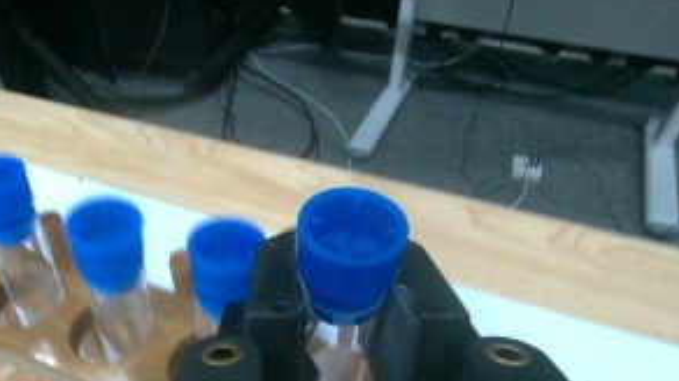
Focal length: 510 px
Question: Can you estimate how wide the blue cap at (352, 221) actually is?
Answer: 1.5 cm

